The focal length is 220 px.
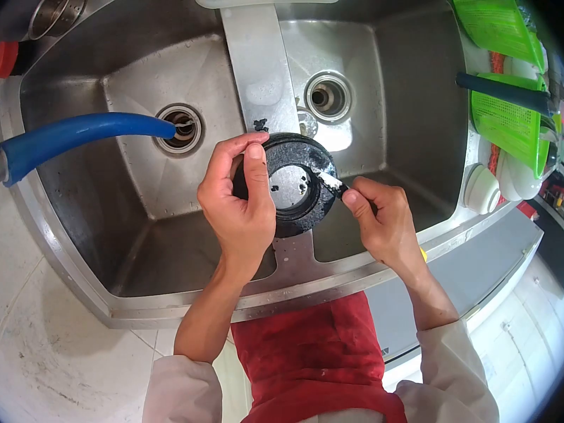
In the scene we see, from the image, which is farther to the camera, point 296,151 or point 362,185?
point 362,185

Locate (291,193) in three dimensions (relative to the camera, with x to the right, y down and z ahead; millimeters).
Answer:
(10, -20, 240)

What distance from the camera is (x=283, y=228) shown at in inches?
9.53

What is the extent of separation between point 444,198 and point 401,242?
10.37 inches

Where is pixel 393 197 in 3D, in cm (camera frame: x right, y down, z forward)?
(11.6, -1.4, 20.5)

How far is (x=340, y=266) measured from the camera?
312 mm

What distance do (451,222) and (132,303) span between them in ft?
2.034

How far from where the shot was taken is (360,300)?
17.68 inches

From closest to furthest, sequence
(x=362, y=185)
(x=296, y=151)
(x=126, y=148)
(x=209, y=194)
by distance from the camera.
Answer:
(x=209, y=194) → (x=296, y=151) → (x=362, y=185) → (x=126, y=148)

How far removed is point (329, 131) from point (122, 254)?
2.816 ft

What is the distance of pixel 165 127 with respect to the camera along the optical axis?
194mm

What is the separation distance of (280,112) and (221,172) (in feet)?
0.270

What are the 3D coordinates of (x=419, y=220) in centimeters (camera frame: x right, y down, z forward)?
(25.3, 1.5, 34.0)

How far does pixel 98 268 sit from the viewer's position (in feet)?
0.884

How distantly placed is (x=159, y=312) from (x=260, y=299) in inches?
7.23

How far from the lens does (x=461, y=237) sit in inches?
13.94

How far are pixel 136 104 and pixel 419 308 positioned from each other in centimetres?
65.7

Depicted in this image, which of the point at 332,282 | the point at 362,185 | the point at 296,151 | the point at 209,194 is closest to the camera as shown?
the point at 209,194

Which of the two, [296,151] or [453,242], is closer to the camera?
[296,151]

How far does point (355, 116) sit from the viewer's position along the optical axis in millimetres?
472

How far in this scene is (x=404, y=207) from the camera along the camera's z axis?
20.3cm

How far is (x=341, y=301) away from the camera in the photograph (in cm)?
43.2
